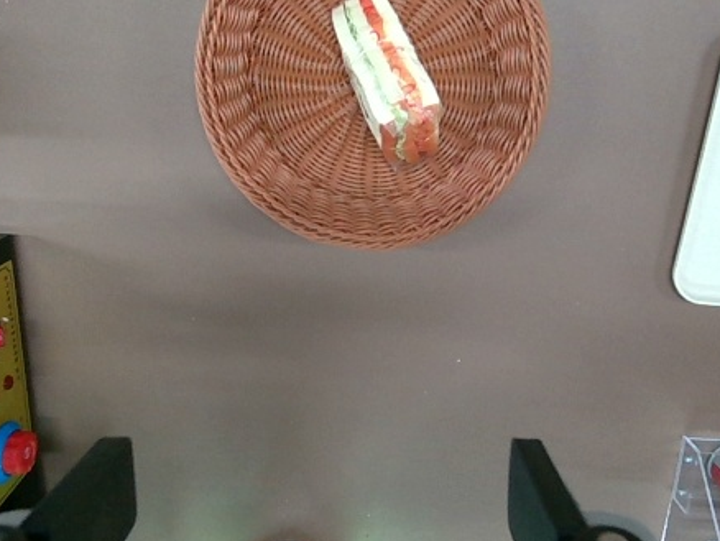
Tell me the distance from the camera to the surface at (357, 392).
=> ~67.1 cm
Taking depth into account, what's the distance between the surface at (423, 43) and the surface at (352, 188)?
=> ~14.3 cm
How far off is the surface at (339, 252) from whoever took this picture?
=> ~62.2 cm
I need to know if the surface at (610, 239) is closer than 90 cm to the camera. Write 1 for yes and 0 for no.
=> 1
